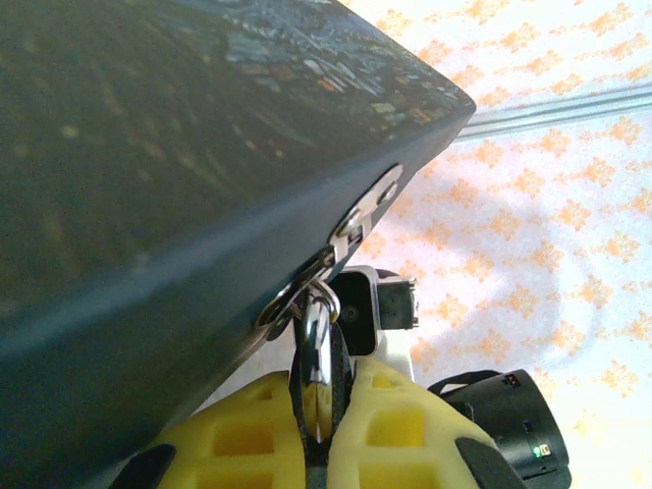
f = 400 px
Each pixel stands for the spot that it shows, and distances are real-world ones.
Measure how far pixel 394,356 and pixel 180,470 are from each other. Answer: About 6.1 in.
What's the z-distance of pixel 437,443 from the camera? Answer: Roughly 2.5 in.
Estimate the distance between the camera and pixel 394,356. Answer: 7.9 in from the camera.
